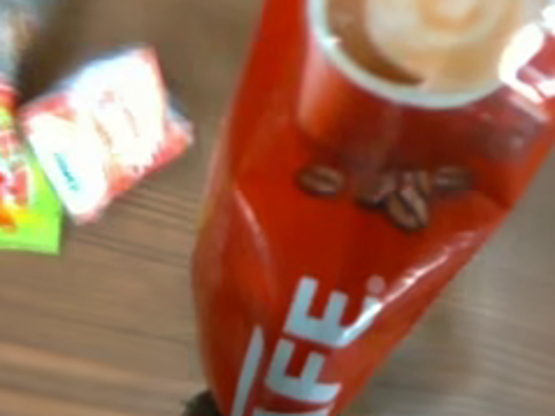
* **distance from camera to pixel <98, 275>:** 39.2 cm.
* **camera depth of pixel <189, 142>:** 40.1 cm.
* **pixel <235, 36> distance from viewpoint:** 40.6 cm.
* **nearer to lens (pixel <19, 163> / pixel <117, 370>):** Pixel <19, 163>.
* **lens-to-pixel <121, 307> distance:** 39.9 cm.
